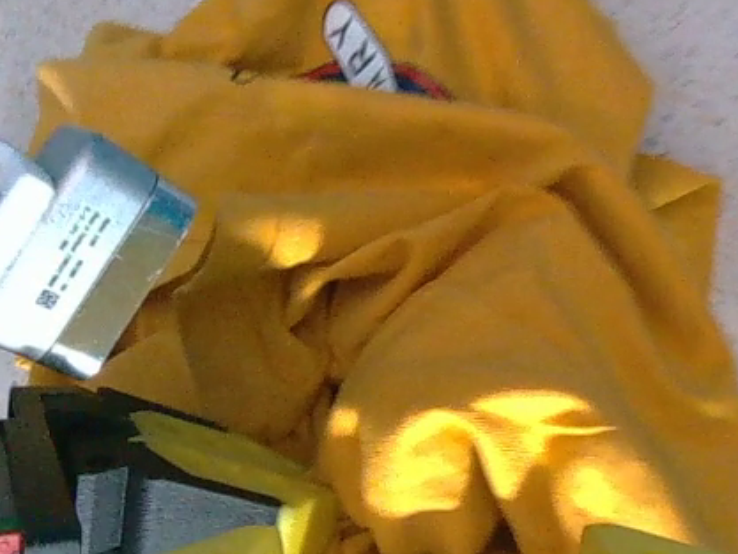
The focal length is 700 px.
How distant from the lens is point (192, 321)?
8.94 inches

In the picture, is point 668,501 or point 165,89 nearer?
point 668,501

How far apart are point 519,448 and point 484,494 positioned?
0.022m

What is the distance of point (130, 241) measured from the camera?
0.131 metres

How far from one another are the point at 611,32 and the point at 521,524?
0.577 ft

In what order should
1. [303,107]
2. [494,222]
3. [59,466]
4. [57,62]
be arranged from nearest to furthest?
[59,466], [494,222], [303,107], [57,62]

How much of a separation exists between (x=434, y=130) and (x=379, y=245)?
0.042 m

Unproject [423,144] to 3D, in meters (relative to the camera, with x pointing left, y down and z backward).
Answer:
(-0.017, -0.041, -0.218)

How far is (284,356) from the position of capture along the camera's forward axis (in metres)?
0.221

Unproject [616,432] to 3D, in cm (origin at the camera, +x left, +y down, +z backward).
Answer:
(-5.4, 3.4, -14.7)

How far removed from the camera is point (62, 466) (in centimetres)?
14.8

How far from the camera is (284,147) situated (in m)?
0.236

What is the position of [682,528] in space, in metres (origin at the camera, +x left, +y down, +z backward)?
(-0.067, 0.054, -0.142)

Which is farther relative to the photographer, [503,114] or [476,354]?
[503,114]

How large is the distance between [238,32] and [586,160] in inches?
6.07

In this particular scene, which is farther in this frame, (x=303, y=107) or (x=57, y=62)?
(x=57, y=62)

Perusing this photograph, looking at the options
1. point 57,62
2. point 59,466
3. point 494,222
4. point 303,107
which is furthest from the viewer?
point 57,62

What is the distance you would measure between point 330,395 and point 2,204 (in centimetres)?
12.3

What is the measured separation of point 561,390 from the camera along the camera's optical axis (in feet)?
0.492

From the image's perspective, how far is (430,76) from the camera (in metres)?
0.238

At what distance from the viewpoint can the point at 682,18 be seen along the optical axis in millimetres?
292

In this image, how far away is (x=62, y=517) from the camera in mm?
121
